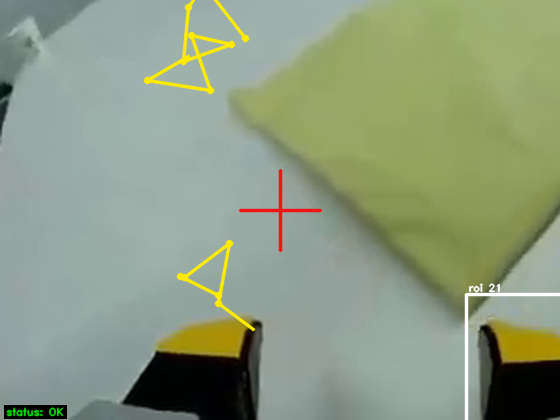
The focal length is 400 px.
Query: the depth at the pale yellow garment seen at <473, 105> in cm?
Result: In this image, the depth of the pale yellow garment seen at <473, 105> is roughly 20.4 cm.
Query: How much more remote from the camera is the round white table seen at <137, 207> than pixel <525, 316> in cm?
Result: Taking pixel <525, 316> as the reference, the round white table seen at <137, 207> is farther away by 13.0 cm.
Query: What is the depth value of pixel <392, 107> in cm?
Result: The z-distance from the camera to pixel <392, 107> is 22.6 cm.
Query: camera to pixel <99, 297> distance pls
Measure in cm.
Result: From the viewpoint of this photo, pixel <99, 297> is 23.9 cm away.
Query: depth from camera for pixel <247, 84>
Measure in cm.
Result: From the lens, pixel <247, 84> is about 30.5 cm away.
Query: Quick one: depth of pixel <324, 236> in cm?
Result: Pixel <324, 236> lies at roughly 20.4 cm from the camera.
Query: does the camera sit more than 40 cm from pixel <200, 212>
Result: Nope
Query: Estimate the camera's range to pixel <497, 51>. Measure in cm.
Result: The scene depth at pixel <497, 51> is 22.1 cm.
